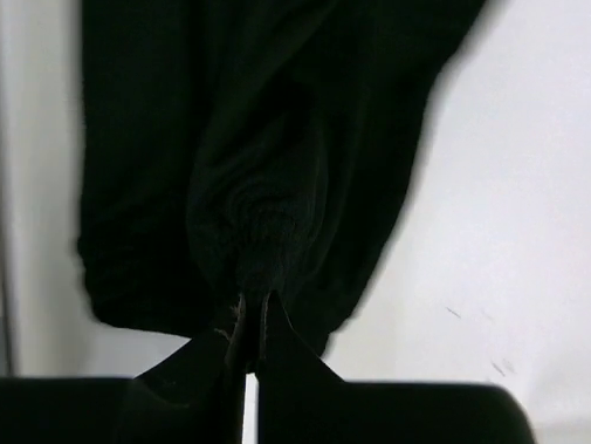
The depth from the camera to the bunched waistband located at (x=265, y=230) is 191mm.
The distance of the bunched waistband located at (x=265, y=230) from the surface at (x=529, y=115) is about 284mm.
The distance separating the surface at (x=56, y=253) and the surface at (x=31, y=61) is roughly 121mm.
